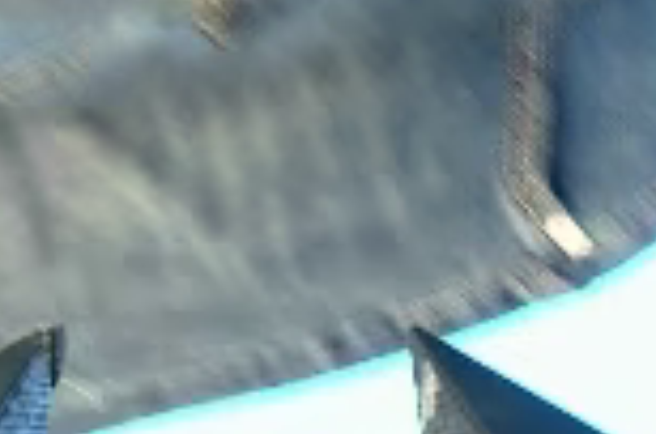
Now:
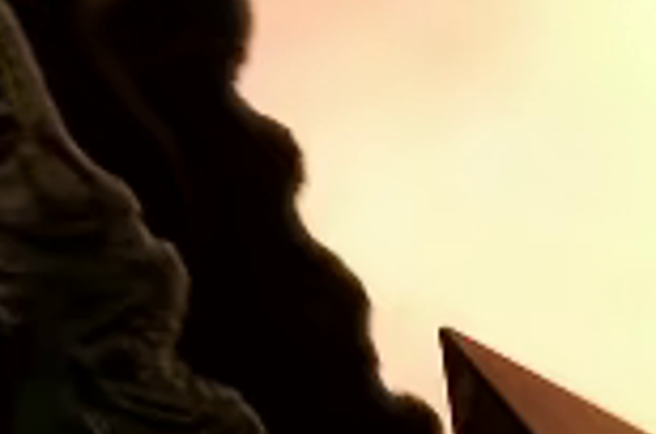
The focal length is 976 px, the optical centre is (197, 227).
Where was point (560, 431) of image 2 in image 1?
on the gripper
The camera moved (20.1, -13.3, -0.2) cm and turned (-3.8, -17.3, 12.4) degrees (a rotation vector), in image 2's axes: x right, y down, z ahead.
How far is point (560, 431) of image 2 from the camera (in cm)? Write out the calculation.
In image 1: it moves with the camera, so can't triangulate
Estimated depth ~ 12.0 cm
